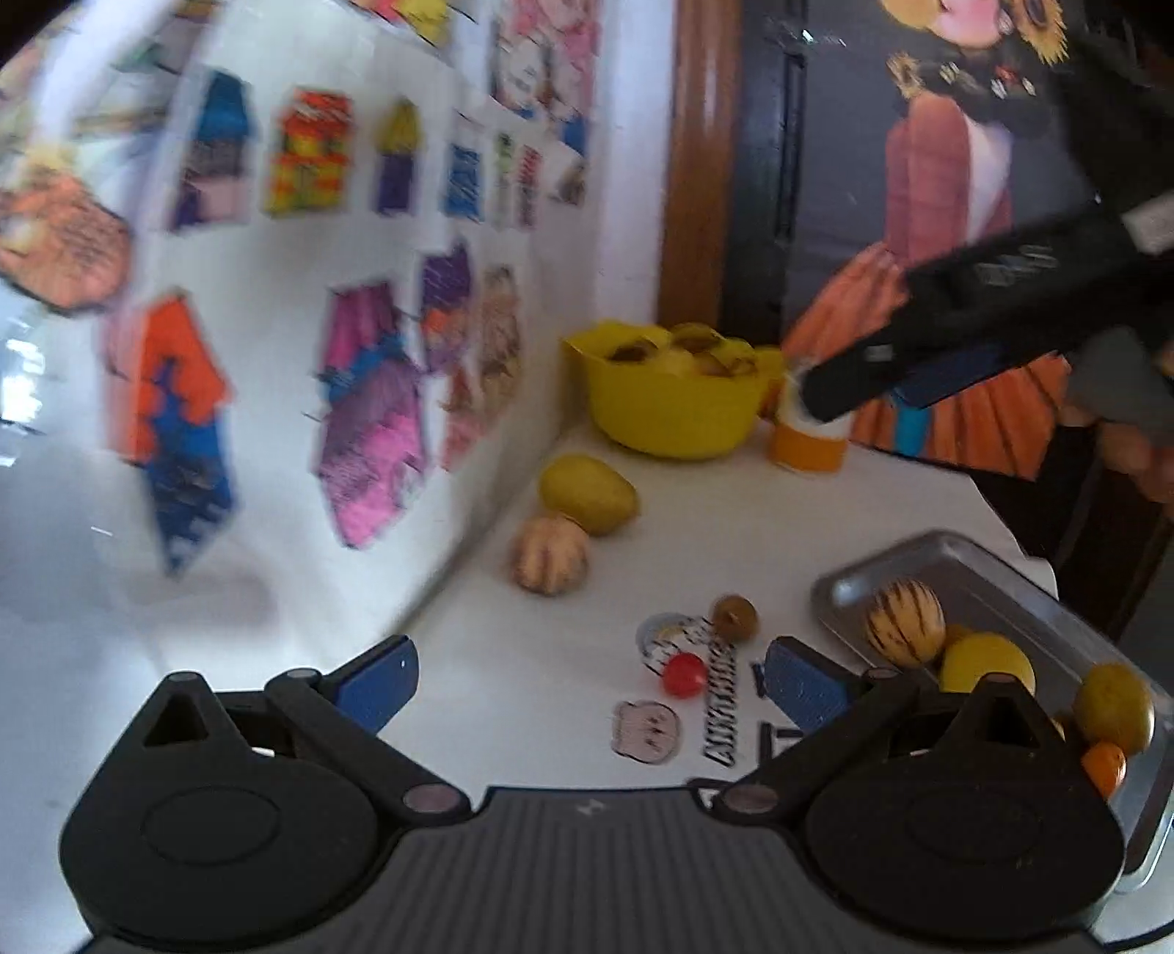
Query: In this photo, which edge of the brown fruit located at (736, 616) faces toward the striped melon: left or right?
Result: Left
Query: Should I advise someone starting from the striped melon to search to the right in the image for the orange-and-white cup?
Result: Yes
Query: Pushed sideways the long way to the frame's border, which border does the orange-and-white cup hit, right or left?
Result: Left
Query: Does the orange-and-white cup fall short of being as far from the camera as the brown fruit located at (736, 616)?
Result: No
